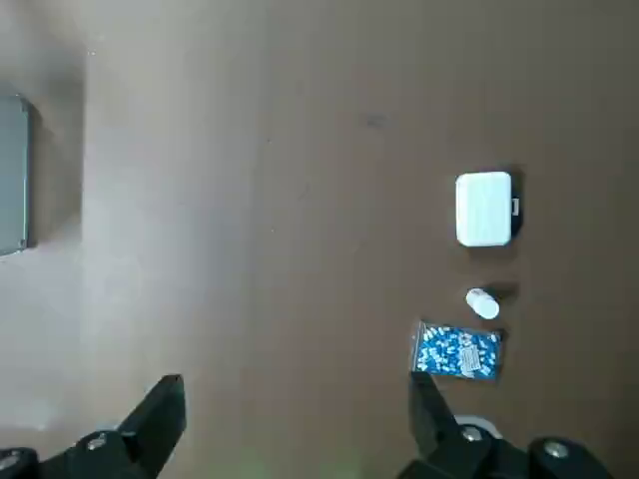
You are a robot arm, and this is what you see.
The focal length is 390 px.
Test: the small white box at (484, 194) width greater than 2 in? Format: JSON
Answer: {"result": true}
The white vial at (484, 304) is how far from the camera? (Unit: inches) Format: JSON
Answer: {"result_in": 22.4}
